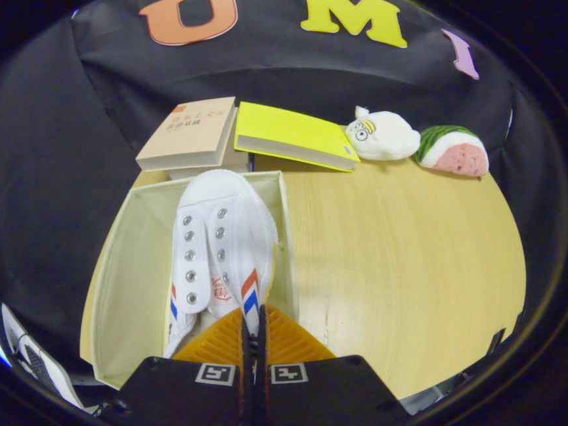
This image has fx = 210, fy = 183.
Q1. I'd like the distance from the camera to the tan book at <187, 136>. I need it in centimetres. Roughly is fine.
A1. About 34 centimetres.

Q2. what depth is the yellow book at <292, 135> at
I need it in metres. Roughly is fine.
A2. Depth: 0.39 metres.

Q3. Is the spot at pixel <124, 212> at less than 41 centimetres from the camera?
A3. yes

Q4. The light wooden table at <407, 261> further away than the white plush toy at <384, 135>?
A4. no

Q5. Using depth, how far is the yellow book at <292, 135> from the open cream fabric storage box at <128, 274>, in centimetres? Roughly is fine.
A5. The distance is about 38 centimetres.

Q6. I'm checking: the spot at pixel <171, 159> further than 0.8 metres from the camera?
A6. no

